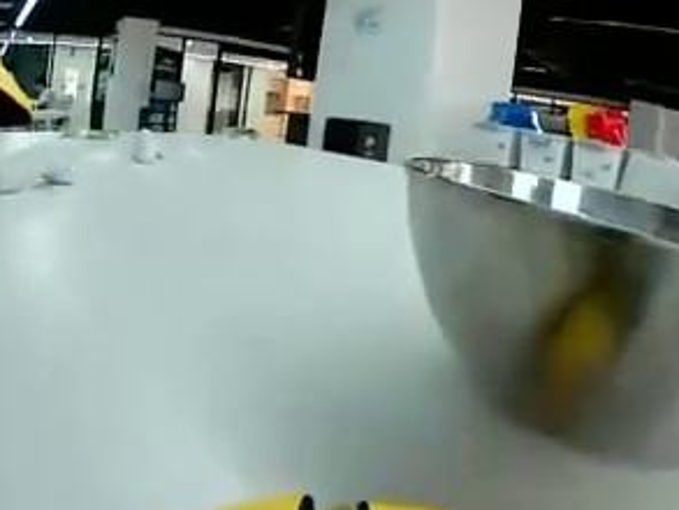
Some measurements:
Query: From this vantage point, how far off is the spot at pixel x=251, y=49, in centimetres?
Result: 579.4 centimetres.
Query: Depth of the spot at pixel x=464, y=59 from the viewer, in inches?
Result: 116.3 inches.
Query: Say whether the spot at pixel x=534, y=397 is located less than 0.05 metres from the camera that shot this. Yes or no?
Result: No.
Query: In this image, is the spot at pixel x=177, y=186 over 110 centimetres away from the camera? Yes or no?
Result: No.
